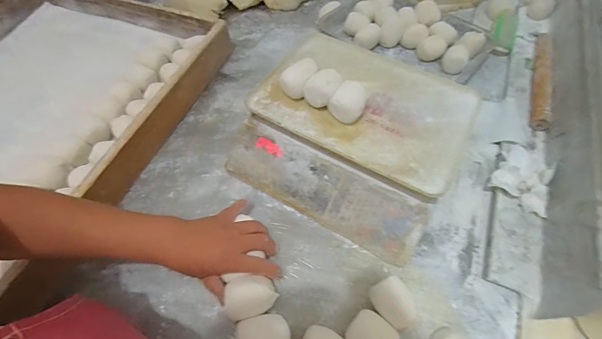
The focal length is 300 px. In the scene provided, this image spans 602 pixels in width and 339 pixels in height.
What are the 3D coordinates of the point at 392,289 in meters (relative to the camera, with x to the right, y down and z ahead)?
(0.121, 0.159, 0.393)

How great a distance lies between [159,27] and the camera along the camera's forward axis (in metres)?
0.712

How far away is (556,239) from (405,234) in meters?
0.230

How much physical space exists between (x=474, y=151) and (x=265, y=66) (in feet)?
1.526

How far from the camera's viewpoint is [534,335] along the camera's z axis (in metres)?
0.399

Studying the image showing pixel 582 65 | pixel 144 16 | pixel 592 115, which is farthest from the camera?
pixel 144 16

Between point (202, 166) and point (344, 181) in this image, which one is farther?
point (202, 166)

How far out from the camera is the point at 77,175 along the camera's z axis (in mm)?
475

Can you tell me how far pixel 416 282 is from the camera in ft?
1.437

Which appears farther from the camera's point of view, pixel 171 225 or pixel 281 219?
pixel 281 219

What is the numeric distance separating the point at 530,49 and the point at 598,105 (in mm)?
301

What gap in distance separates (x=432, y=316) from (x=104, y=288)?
1.537 ft

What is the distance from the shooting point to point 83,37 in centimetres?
75.4

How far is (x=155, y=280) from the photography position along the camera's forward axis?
435mm

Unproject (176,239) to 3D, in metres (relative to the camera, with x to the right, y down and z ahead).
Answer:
(-0.156, 0.088, 0.371)

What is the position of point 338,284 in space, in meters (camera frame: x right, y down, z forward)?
(0.053, 0.166, 0.428)

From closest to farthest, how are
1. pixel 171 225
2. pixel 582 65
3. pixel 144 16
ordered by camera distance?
pixel 171 225
pixel 582 65
pixel 144 16

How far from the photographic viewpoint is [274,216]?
1.596 feet

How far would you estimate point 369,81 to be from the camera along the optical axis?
51.7cm

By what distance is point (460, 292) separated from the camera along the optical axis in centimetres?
43.1

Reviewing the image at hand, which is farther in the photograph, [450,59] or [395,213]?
[450,59]

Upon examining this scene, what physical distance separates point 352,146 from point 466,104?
8.13 inches

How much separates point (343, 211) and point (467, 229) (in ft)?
0.688
